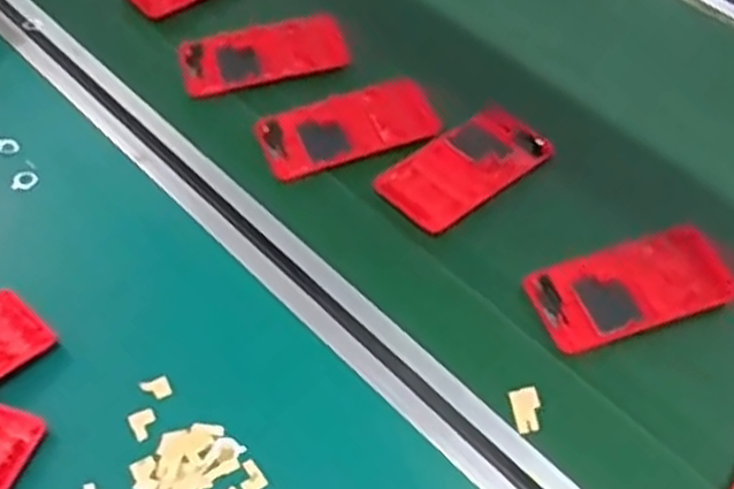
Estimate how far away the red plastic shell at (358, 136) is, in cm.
61.6
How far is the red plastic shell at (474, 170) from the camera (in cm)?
59.5
